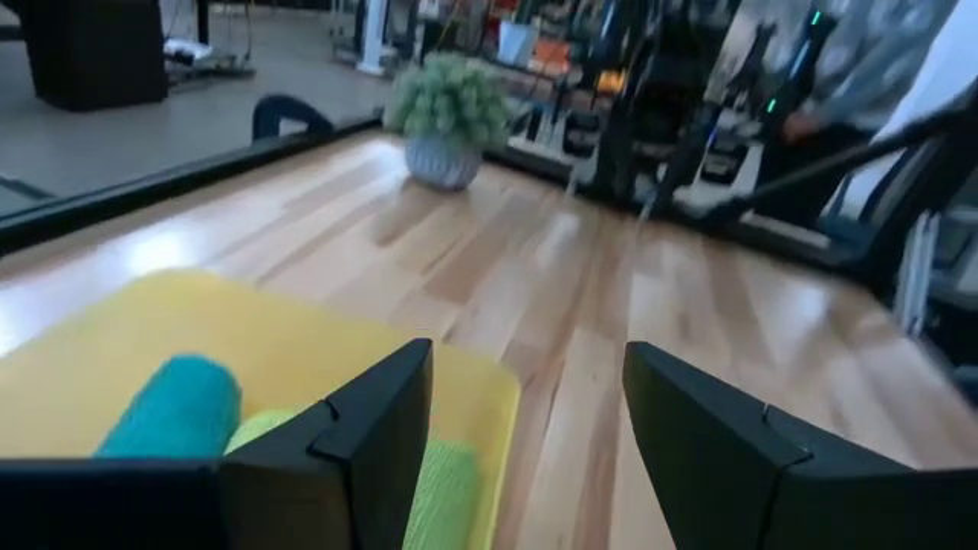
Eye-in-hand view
[request] Left of the end effector or right of it, where's the lime green towel at [446, 494]?
[reply] Left, I think.
[request] Given the gripper's current pointing direction, how far ahead of the fingertips is the lime green towel at [446, 494] (cm)?
[reply] Still 5.4 centimetres.
[request] Looking at this wrist-camera photo, should the end effector go up or down to be pointed right at the lime green towel at [446, 494]?
[reply] Down in the wrist-cam view.
